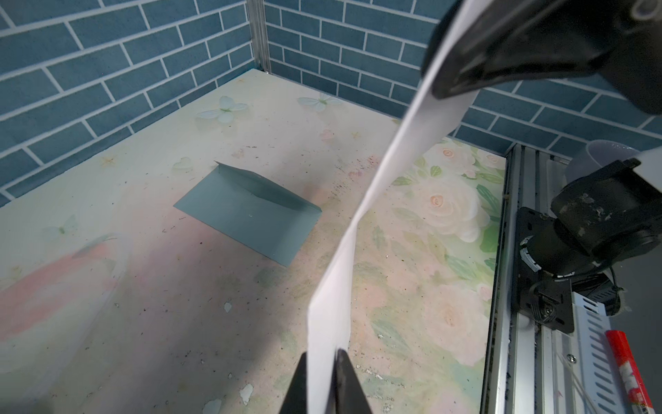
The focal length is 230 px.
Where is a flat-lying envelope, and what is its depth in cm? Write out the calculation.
Pixel: (240, 203)
Edges: (232, 237), (264, 178)
Span in pixels = √((264 − 232)² + (237 − 178)²) = 67 px
Real span ≈ 11.0 cm
Distance from the camera = focal length × real span ÷ span in pixels = 230 × 11.0 ÷ 67 = 37.8 cm
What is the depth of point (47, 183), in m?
0.399
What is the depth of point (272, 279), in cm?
32.3
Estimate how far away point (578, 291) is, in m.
0.343
